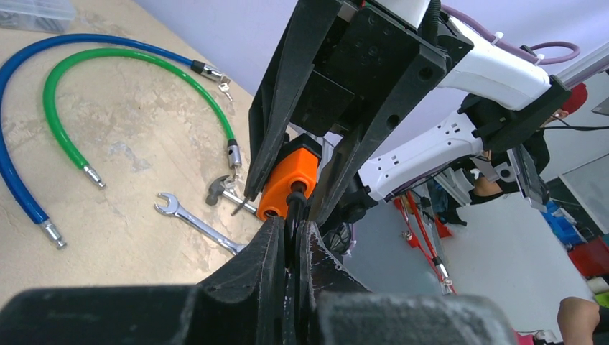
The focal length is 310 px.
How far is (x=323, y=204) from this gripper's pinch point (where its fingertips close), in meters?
0.045

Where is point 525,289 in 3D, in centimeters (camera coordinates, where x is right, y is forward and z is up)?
(156.3, 220.8, -83.2)

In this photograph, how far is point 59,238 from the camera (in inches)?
12.64

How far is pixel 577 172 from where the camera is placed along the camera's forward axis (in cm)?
268.1

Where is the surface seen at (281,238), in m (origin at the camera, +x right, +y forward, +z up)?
(-0.010, 0.116, -0.024)

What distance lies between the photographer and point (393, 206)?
0.942m

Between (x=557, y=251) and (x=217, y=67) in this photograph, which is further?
(x=557, y=251)

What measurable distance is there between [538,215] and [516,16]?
95.27 inches

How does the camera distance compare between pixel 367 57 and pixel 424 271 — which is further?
pixel 424 271

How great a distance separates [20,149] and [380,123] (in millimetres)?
401

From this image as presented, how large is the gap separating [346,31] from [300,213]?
0.364 feet

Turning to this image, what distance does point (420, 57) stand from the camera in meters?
0.174

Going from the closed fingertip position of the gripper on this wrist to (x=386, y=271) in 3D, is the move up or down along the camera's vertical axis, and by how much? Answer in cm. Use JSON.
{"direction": "down", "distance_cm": 20.3}

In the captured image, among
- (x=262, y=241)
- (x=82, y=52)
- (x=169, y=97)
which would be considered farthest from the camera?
(x=169, y=97)

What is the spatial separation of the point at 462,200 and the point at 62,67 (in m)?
1.517

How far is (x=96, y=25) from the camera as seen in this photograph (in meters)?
0.521

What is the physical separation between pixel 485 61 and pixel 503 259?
2.619m

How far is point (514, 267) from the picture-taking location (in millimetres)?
2345

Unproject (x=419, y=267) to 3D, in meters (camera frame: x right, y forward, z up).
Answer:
(0.306, 0.850, -0.256)

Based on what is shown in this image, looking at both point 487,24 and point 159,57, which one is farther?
point 487,24

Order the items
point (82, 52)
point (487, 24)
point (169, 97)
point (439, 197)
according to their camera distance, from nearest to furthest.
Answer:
point (82, 52)
point (169, 97)
point (487, 24)
point (439, 197)

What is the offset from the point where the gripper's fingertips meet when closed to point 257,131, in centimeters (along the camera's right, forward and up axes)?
(-2.4, 4.3, 5.0)

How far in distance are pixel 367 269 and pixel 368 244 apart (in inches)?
2.78

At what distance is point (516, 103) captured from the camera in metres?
0.398

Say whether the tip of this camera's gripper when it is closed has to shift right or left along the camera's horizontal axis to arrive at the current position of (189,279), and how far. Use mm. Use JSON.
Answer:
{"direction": "left", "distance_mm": 148}

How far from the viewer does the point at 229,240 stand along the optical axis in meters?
0.468

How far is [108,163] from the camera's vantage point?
40.7 cm
